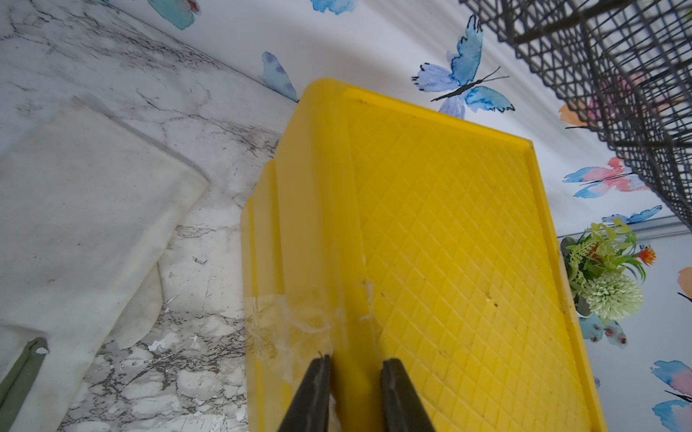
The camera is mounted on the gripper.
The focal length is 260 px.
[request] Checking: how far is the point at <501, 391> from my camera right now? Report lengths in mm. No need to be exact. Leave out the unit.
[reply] 118
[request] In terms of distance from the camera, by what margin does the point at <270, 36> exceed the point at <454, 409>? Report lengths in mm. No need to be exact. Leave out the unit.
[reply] 194
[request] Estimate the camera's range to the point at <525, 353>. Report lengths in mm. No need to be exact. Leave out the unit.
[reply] 136
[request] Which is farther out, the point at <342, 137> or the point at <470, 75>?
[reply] point at <470, 75>
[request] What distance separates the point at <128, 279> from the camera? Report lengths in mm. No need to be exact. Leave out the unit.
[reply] 219
